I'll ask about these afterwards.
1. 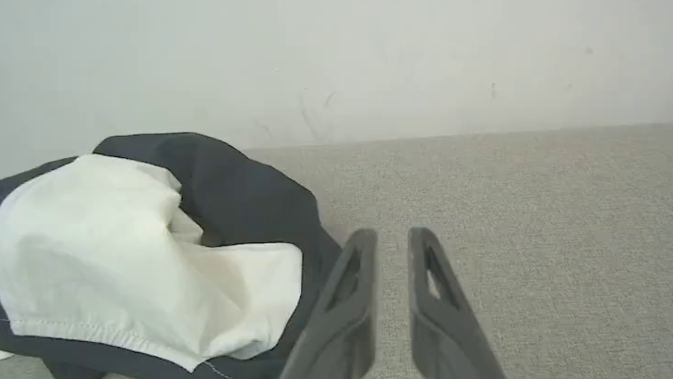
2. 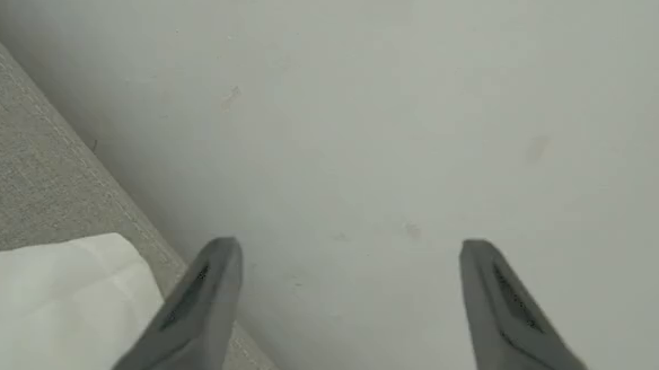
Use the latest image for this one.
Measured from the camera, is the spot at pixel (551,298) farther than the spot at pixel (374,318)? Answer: nope
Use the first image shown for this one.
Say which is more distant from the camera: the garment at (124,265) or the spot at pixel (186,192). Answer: the spot at pixel (186,192)
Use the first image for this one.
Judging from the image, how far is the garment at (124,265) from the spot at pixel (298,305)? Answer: 0.09 m
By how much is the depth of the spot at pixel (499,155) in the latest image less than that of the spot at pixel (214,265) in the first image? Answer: 0.04 m
